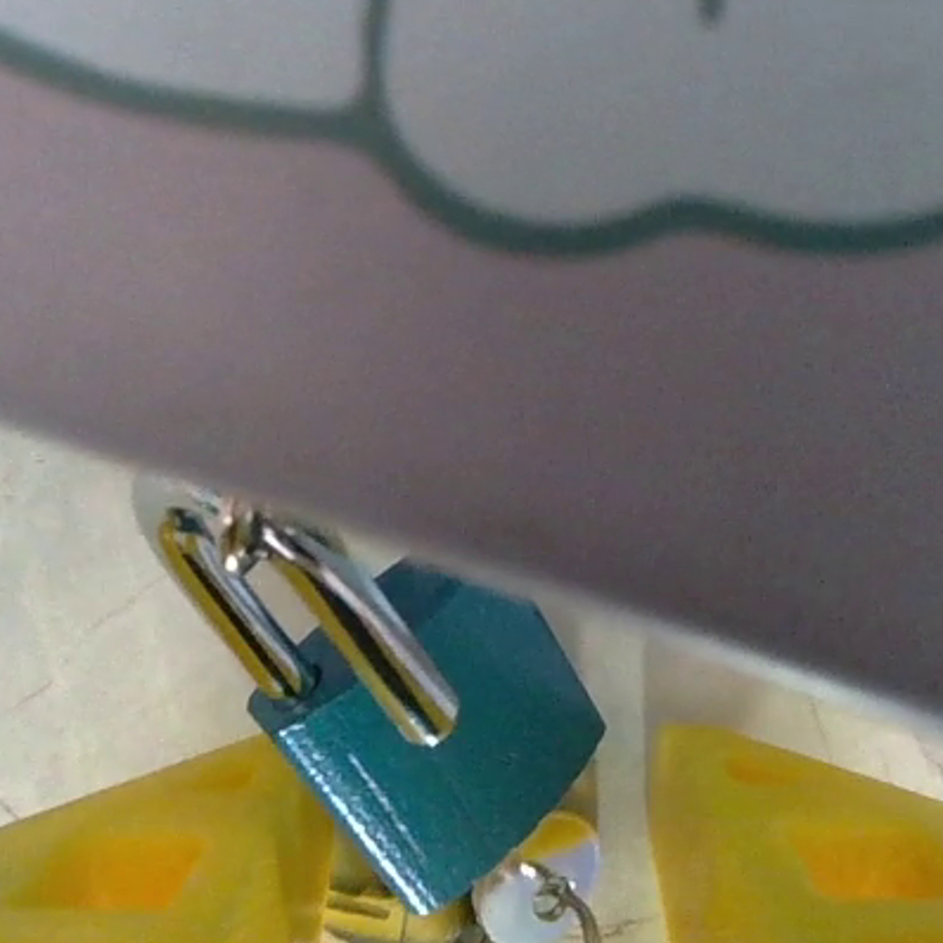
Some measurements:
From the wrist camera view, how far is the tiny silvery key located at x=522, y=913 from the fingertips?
13 mm

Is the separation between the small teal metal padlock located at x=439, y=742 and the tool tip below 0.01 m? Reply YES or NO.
NO

